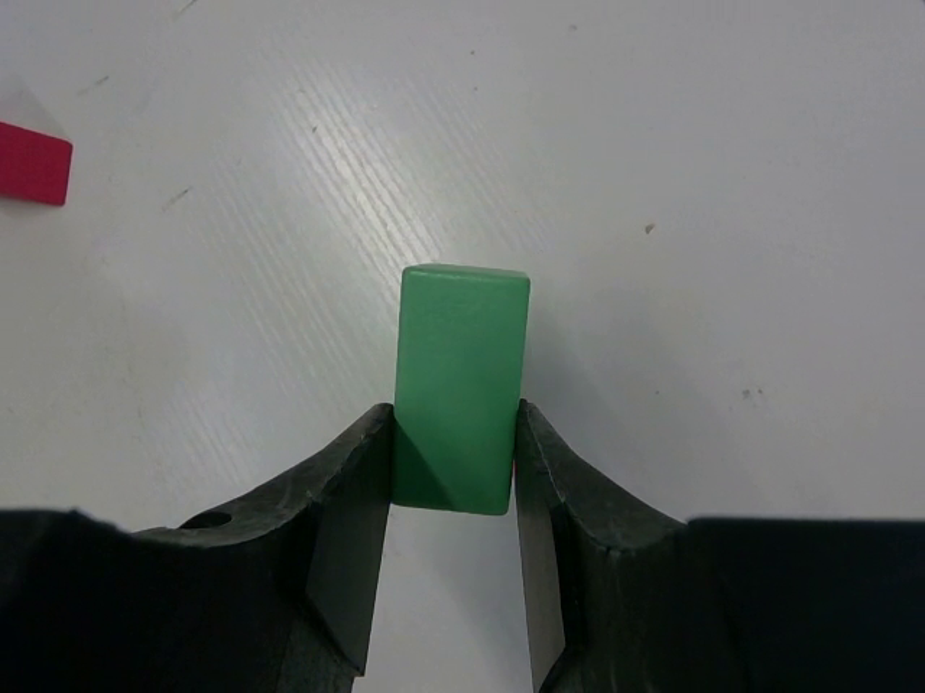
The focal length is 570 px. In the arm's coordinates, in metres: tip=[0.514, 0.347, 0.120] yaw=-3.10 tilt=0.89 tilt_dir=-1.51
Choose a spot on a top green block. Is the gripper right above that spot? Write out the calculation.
Top green block: at (464, 314)
Spot straight below the gripper: (453, 415)
Error right in the image ≈ 0.004 m
Error up in the image ≈ 0.025 m
Image right, in the arm's axes = (cos(yaw), sin(yaw)) = (cos(-3.10), sin(-3.10)) = (-0.999, -0.042)
Image up, in the arm's axes = (-sin(yaw), cos(yaw)) = (0.042, -0.999)
Move = error right * image right + error up * image up = 0.004 * (-0.999, -0.042) + 0.025 * (0.042, -0.999) = (-0.003, -0.025) m
Target = tip + move = (0.514, 0.347) + (-0.003, -0.025) = (0.511, 0.322) m
Distance to move = sqrt((-0.003)^2 + (-0.025)^2) = 0.025 m
Lined up (within 0.02 m)? 0.025 >= 0.02, so no
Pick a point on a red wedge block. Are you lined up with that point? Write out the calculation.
Red wedge block: at (33, 158)
Spot straight below the gripper: (453, 415)
Error right in the image ≈ -0.190 m
Error up in the image ≈ 0.101 m
Image right, in the arm's axes = (cos(yaw), sin(yaw)) = (cos(-3.10), sin(-3.10)) = (-0.999, -0.042)
Image up, in the arm's axes = (-sin(yaw), cos(yaw)) = (0.042, -0.999)
Move = error right * image right + error up * image up = -0.190 * (-0.999, -0.042) + 0.101 * (0.042, -0.999) = (0.194, -0.093) m
Target = tip + move = (0.514, 0.347) + (0.194, -0.093) = (0.708, 0.254) m
Distance to move = sqrt(0.194^2 + (-0.093)^2) = 0.215 m
Lined up (within 0.02 m)? 0.215 >= 0.02, so no
